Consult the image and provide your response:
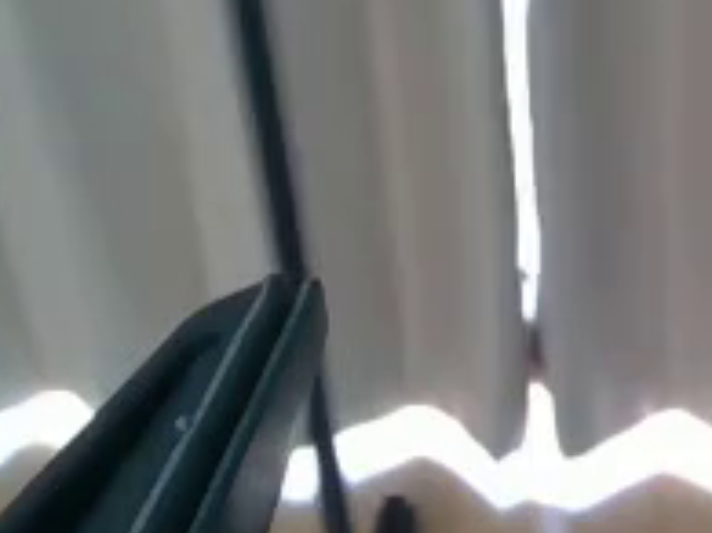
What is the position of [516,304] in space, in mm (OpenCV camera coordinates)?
(152, 35, 1128)

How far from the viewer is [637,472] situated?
116.7 centimetres

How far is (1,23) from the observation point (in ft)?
3.793

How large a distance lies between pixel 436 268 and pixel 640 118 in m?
0.253

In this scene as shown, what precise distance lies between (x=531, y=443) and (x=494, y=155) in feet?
1.041

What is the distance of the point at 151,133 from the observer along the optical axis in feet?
3.863

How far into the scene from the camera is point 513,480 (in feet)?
3.901

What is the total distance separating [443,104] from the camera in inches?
41.67

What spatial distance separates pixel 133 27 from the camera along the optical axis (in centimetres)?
113.1

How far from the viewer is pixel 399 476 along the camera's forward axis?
1.224m

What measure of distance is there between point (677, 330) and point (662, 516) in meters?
0.188

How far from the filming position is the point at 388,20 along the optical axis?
1.033 m

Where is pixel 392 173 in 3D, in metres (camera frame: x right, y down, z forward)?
(0.038, -0.085, 1.124)

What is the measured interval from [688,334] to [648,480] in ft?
0.570

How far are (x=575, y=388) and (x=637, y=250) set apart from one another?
160 mm

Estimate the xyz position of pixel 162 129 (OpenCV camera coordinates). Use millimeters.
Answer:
(-166, -123, 1176)

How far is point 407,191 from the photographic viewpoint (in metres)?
1.123
